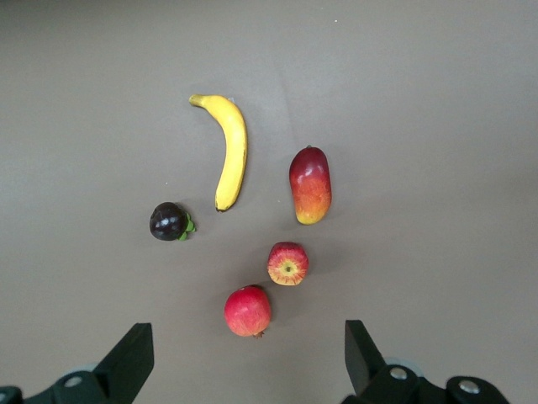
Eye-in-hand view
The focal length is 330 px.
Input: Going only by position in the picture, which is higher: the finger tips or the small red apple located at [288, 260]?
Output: the small red apple located at [288, 260]
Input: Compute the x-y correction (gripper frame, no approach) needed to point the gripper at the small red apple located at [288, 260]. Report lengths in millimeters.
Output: 36 to the right, then 52 down
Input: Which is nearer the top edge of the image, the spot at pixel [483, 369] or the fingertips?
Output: the fingertips
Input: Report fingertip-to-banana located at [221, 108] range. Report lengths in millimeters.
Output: 408
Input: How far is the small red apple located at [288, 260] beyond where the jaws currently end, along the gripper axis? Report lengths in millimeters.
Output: 338
